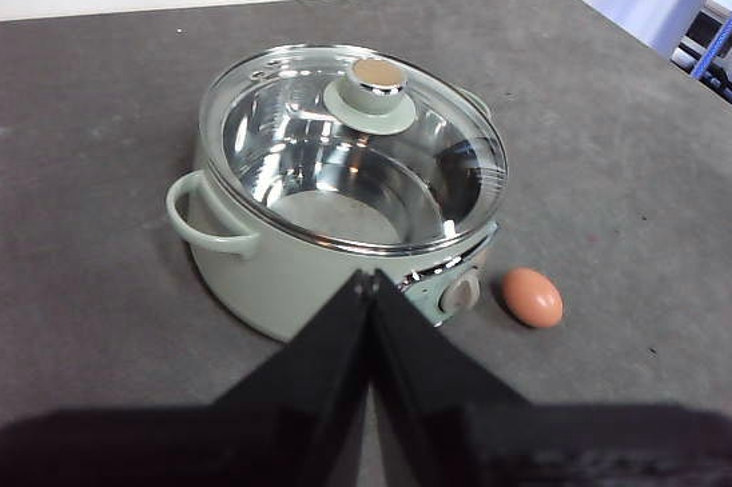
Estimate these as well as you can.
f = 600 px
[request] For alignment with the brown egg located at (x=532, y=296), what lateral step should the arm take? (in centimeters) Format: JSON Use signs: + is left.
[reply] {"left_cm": -14.1}
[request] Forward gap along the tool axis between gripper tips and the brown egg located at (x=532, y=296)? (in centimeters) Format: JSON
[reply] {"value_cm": 33.3}
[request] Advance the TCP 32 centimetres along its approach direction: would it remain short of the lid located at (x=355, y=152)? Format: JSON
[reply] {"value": true}
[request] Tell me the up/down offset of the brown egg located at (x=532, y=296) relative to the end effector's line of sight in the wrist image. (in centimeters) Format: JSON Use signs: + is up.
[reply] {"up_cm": -21.4}
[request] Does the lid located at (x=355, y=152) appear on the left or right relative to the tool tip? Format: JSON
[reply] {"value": "left"}
